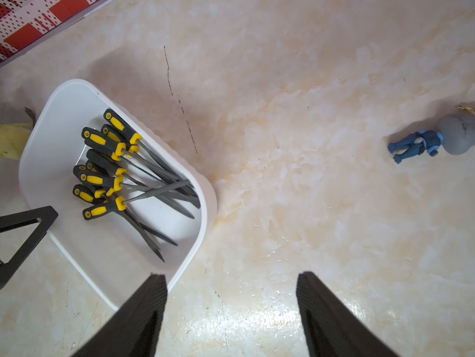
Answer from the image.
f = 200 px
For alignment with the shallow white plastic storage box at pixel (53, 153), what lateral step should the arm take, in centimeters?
24 centimeters left to line up with the shallow white plastic storage box at pixel (53, 153).
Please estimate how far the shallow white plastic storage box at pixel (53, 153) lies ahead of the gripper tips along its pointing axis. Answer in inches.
It's 8 inches.
